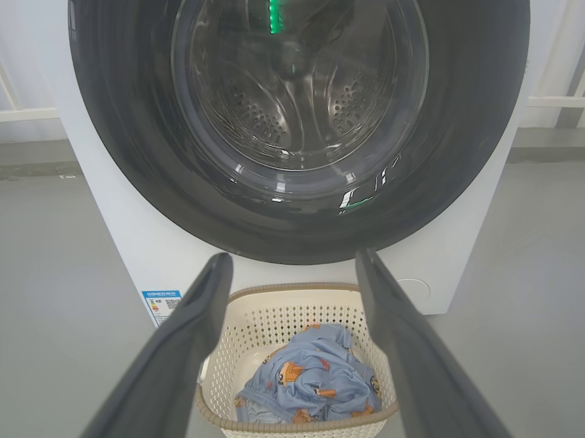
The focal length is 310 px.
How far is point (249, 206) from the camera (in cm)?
41.5
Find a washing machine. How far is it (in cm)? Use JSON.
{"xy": [355, 161], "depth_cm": 44.3}
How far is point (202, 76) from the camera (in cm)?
37.0
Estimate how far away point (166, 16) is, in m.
0.315
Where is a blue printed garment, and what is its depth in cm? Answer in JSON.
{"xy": [313, 385], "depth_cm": 41.9}
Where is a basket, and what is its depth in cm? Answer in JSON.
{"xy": [270, 312], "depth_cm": 54.2}
